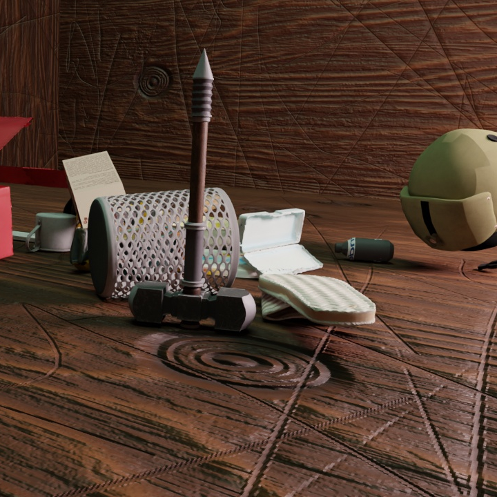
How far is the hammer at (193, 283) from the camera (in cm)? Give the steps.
Edge pixels: (200, 56), (250, 324)
Actual size across the line of sight: about 32.1 cm
Size in pixels = sqrt((250 - 200)^2 + (324 - 56)^2) = 273 px
Focal length: about 630 px
Distance from the camera = focal length * actual size / size in pixels = 630 * 32.1 / 273 = 74.1 cm
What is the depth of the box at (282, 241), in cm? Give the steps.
Edge pixels: (238, 264), (322, 264)
Actual size across the line of sight: about 14.9 cm
Size in pixels = 322 - 238 = 84 px
Distance from the camera = focal length * actual size / size in pixels = 630 * 14.9 / 84 = 111.8 cm
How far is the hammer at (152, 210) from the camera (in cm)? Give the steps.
Edge pixels: (87, 221), (234, 210)
Actual size across the line of sight: about 28.3 cm
Size in pixels = sqrt((234 - 87)^2 + (221 - 210)^2) = 147 px
Distance from the camera = focal length * actual size / size in pixels = 630 * 28.3 / 147 = 121.3 cm
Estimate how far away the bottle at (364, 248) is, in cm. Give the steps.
Edge pixels: (334, 248), (394, 251)
Actual size across the line of sight: about 12.0 cm
Size in pixels = sqrt((394 - 334)^2 + (251 - 248)^2) = 60 px
Distance from the camera = focal length * actual size / size in pixels = 630 * 12.0 / 60 = 126.0 cm
